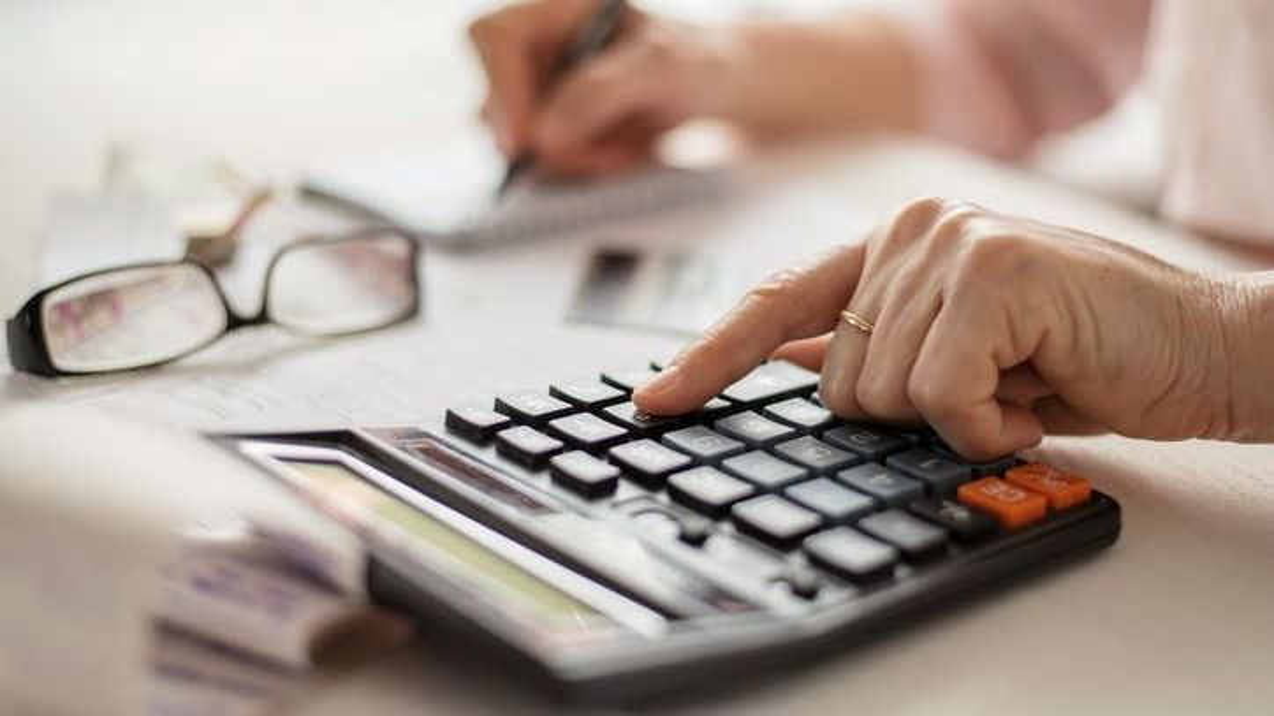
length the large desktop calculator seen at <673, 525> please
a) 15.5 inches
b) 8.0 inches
b

